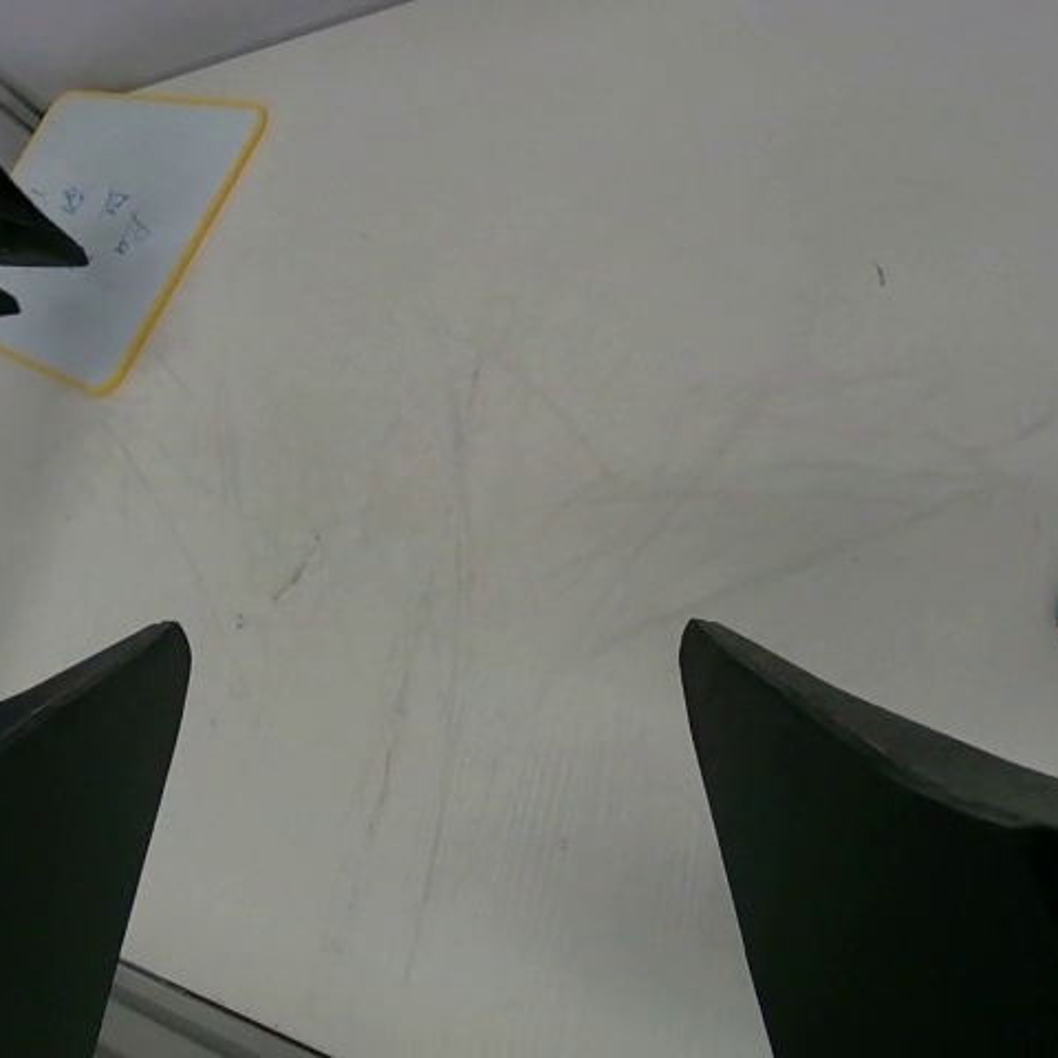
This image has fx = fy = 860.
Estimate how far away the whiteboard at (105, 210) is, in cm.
79.4
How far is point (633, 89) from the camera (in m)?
0.525
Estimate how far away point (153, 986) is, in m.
0.471
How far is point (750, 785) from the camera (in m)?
0.118
